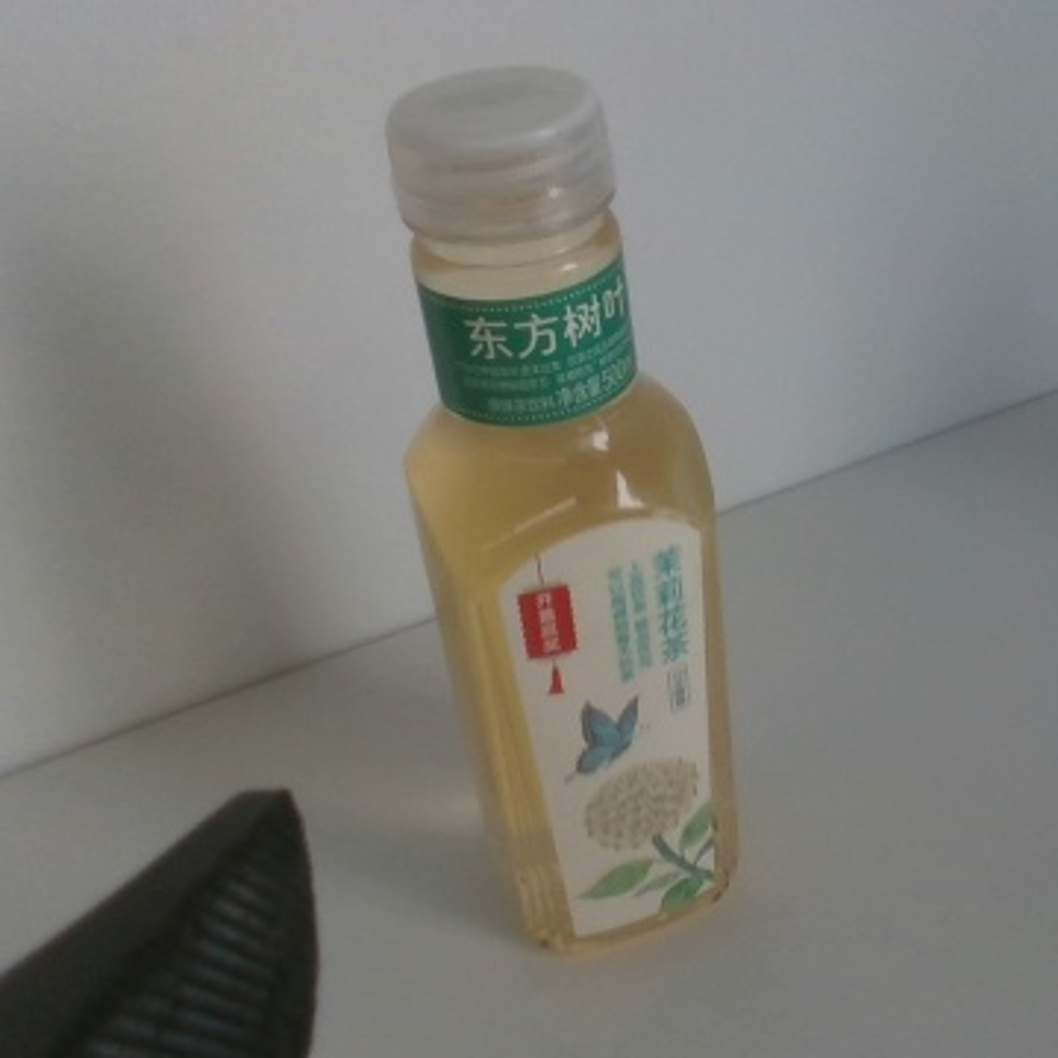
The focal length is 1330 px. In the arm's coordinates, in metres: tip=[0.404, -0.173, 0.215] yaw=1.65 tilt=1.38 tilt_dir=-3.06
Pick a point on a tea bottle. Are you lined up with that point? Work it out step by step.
Tea bottle: pixel (559, 530)
Where the gripper would land if it went straight down: below the picture
Error right in the picture ~ -0.029 m
Error up in the picture ~ 0.130 m
Picture right, in the arm's axes = (cos(yaw), sin(yaw)) = (cos(1.65), sin(1.65)) = (-0.079, 0.997)
Picture up, in the arm's axes = (-sin(yaw), cos(yaw)) = (-0.997, -0.079)
Move = error right * picture right + error up * picture up = -0.029 * (-0.079, 0.997) + 0.130 * (-0.997, -0.079) = (-0.127, -0.039) m
Target = tip + move = (0.404, -0.173) + (-0.127, -0.039) = (0.277, -0.212) m
Length of the move = sqrt((-0.127)**2 + (-0.039)**2) = 0.133 m
Lined up (within 0.02 m)? 0.133 >= 0.02, so no
